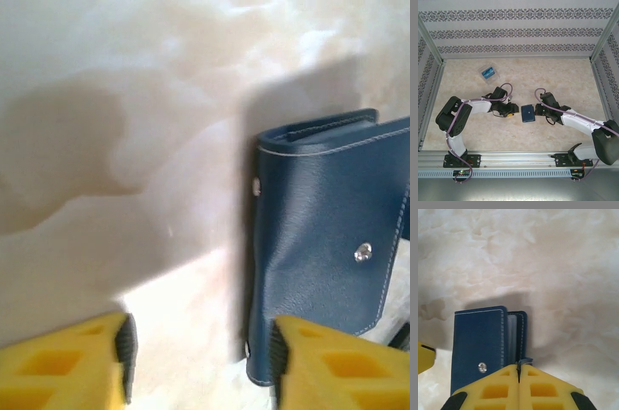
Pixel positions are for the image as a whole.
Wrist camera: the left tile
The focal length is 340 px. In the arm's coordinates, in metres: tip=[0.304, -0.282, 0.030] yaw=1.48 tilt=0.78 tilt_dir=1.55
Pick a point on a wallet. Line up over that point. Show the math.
Wallet: at (324, 231)
Where the gripper would land: (166, 304)
Offset right in the picture: about 0.053 m
Offset up in the picture: about 0.015 m
Picture right, in the arm's axes = (cos(yaw), sin(yaw)) = (cos(1.48), sin(1.48)) = (0.091, 0.996)
Picture up, in the arm's axes = (-sin(yaw), cos(yaw)) = (-0.996, 0.091)
Move = offset right * picture right + offset up * picture up = 0.053 * (0.091, 0.996) + 0.015 * (-0.996, 0.091) = (-0.010, 0.054) m
New position = tip + move = (0.304, -0.282) + (-0.010, 0.054) = (0.294, -0.228) m
Length of the move = sqrt((-0.010)^2 + 0.054^2) = 0.055 m
Lined up before moving (within 0.02 m)? 0.055 >= 0.02, so no
